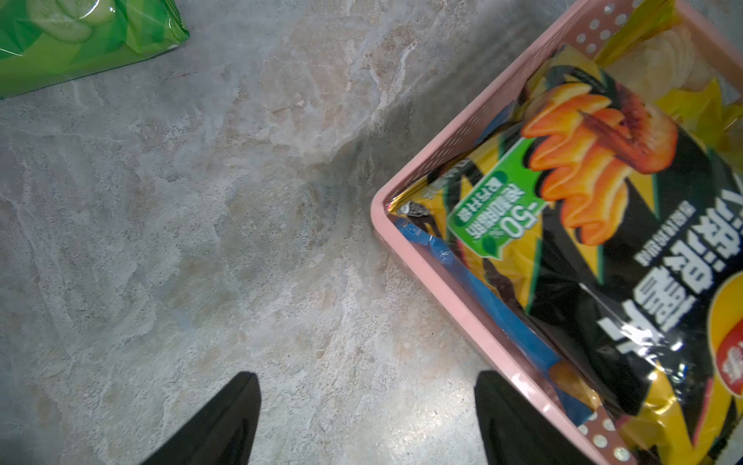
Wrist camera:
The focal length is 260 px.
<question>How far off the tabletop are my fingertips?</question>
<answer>14.3 centimeters</answer>
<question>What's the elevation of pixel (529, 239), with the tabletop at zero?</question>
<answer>9.8 centimeters</answer>
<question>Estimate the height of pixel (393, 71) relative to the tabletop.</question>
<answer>0.0 centimeters</answer>
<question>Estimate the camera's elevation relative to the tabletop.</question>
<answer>24.6 centimeters</answer>
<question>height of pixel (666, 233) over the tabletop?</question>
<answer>12.2 centimeters</answer>
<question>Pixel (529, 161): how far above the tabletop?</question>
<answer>10.1 centimeters</answer>
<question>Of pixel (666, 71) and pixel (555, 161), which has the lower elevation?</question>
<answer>pixel (666, 71)</answer>
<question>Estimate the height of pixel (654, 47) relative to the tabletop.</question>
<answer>8.8 centimeters</answer>
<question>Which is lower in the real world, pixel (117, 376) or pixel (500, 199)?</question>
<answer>pixel (117, 376)</answer>
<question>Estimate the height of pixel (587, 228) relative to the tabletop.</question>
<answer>11.1 centimeters</answer>
